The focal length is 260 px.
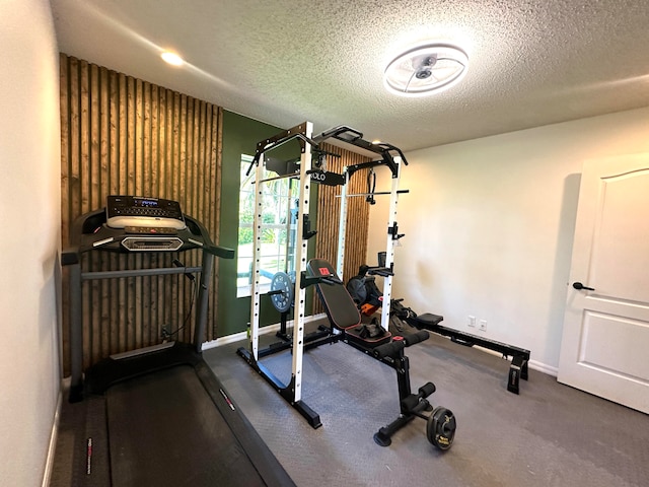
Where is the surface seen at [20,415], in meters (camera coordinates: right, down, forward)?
(-1.20, 0.68, 1.04)

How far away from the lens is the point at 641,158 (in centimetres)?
227

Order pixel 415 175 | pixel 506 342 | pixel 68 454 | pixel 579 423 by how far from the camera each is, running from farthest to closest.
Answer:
pixel 415 175, pixel 506 342, pixel 579 423, pixel 68 454

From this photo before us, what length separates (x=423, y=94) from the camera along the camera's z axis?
6.91 feet

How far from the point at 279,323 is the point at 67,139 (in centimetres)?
291

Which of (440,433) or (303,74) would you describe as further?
(303,74)

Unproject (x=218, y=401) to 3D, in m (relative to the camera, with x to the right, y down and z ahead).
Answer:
(-0.81, 1.20, 2.00)

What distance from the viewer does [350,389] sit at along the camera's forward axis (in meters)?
2.44

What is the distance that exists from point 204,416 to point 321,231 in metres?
2.77

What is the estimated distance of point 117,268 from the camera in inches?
93.9

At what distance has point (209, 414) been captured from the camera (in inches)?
73.8

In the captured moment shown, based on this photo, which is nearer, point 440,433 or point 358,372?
point 440,433

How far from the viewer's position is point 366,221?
4758mm

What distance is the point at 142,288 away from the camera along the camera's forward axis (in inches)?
99.8

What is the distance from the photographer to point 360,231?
4668 mm

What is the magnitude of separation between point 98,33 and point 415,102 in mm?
2516

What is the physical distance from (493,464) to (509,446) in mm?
252

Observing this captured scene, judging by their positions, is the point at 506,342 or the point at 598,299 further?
the point at 506,342

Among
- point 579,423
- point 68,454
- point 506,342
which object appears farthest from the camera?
point 506,342

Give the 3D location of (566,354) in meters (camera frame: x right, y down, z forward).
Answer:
(2.46, 1.13, 2.67)

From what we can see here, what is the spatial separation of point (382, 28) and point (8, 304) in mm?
2203

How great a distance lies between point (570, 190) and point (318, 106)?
279 centimetres

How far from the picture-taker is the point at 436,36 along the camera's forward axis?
1619mm
